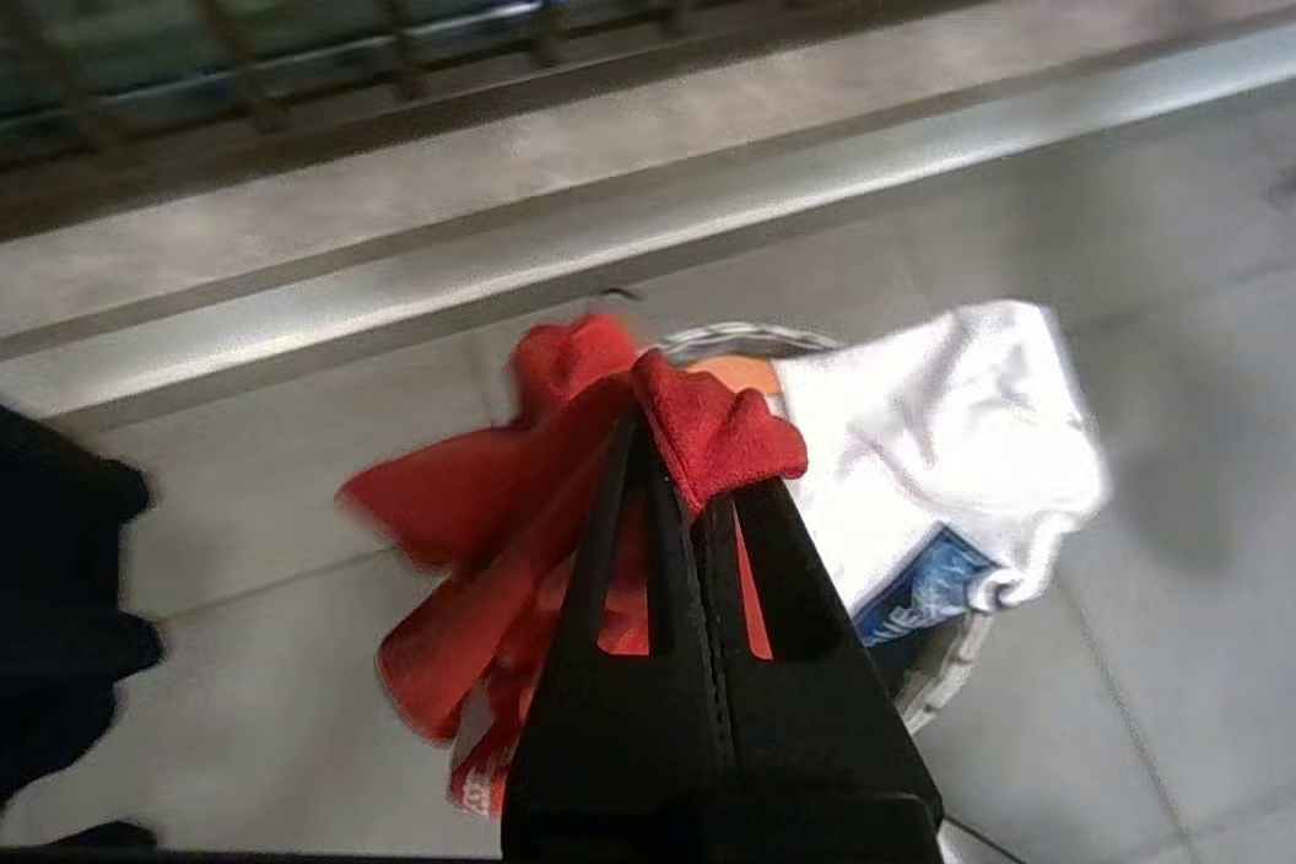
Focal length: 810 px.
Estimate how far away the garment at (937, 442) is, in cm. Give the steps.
Real size: about 22.2 cm
Edges: (905, 331), (985, 610)
Size in the image = sqrt((985 - 905)^2 + (610 - 331)^2) = 290 px
Depth = focal length * real size / size in the image = 810 * 22.2 / 290 = 62.0 cm
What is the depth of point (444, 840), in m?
0.847
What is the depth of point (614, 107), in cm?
79.9
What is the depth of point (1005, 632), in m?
0.956
